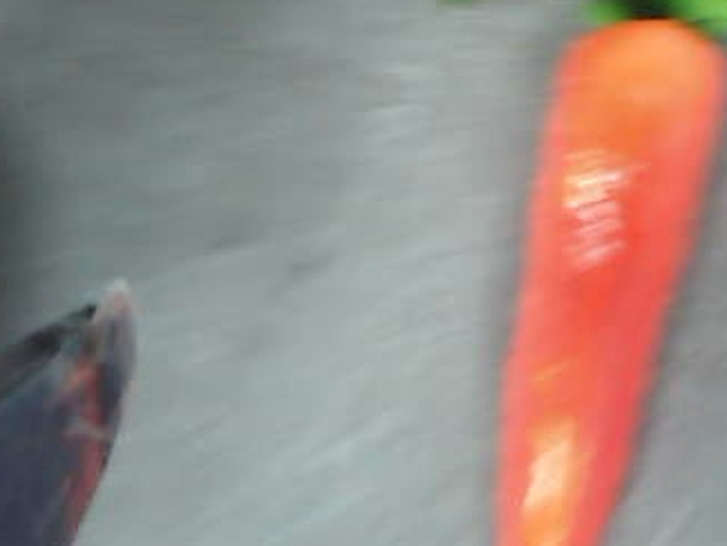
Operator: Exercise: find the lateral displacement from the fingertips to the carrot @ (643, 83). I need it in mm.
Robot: 36 millimeters to the right.
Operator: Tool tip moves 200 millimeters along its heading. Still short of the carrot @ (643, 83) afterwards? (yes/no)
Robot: No.
